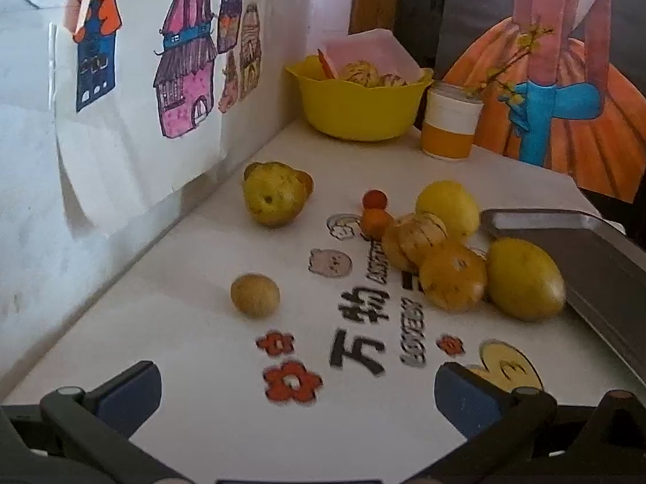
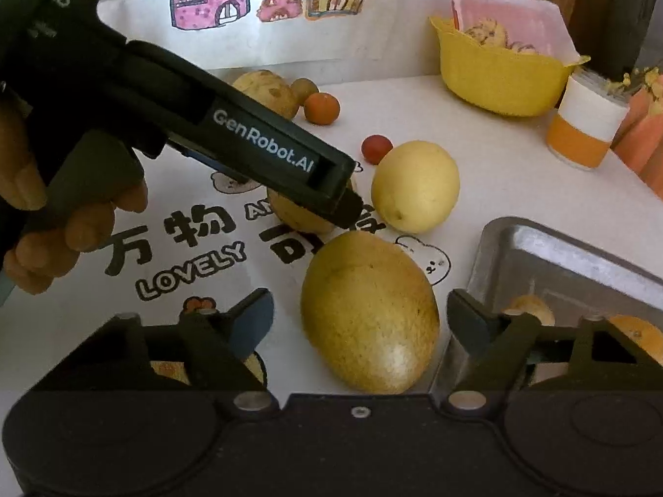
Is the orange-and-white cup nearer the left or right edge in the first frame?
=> Right.
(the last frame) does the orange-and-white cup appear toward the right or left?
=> Right.
